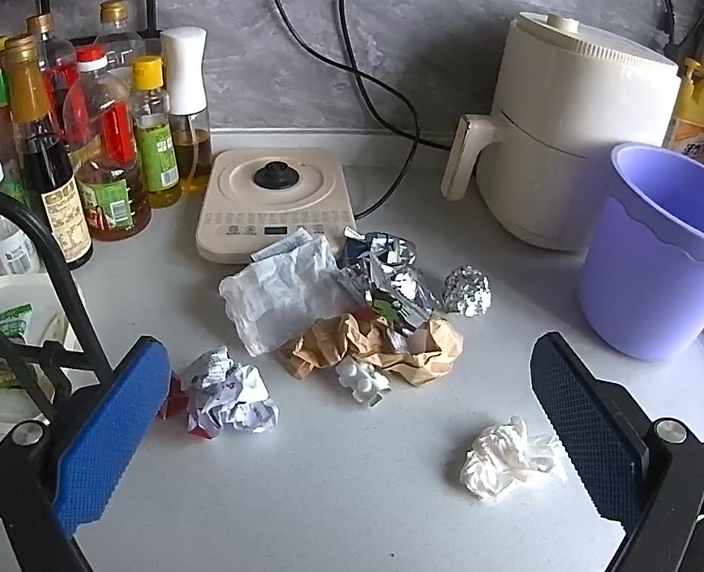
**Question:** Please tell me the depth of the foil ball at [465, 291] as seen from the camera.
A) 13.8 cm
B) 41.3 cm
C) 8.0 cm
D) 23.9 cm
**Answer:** B)

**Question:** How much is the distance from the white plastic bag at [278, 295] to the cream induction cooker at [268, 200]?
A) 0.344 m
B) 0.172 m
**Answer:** B)

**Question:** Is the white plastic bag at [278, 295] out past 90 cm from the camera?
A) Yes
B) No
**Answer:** B)

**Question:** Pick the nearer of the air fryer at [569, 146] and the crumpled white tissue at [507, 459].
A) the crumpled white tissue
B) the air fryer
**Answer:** A)

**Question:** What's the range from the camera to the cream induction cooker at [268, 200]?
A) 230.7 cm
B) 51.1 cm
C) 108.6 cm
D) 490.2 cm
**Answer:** B)

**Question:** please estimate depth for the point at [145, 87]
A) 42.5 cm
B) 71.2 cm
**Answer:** A)

